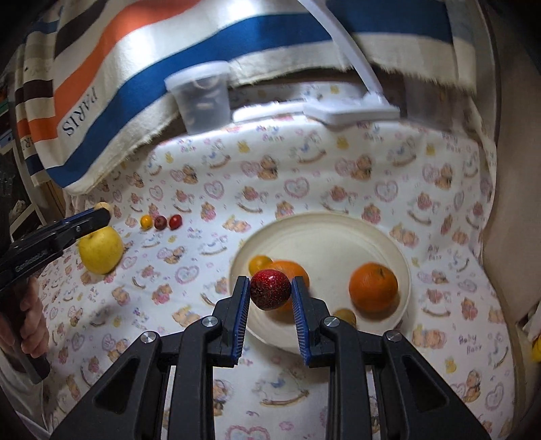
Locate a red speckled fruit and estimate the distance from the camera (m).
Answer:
(271, 293), 0.121 m

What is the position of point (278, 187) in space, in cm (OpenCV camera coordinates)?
(1.1, -6.0, 30.1)

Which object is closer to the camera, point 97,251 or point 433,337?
point 433,337

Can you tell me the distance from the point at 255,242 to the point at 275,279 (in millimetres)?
141

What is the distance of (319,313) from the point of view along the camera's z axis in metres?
0.089

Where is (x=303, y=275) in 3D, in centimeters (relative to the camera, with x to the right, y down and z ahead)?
(3.1, 4.3, 18.7)

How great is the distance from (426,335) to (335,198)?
222mm

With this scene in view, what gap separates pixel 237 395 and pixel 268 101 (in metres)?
0.421

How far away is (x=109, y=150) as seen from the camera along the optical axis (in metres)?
0.268

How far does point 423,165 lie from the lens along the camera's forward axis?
0.223 meters

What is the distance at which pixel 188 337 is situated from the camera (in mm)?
68

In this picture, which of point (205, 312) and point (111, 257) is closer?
point (205, 312)

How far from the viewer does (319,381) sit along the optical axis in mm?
138

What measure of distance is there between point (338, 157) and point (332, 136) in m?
0.030

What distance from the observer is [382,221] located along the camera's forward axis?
280mm

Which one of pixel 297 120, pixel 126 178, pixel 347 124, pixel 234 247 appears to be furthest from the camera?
pixel 126 178

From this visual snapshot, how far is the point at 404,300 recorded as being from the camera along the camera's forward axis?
0.158 meters

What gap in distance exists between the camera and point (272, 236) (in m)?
0.275
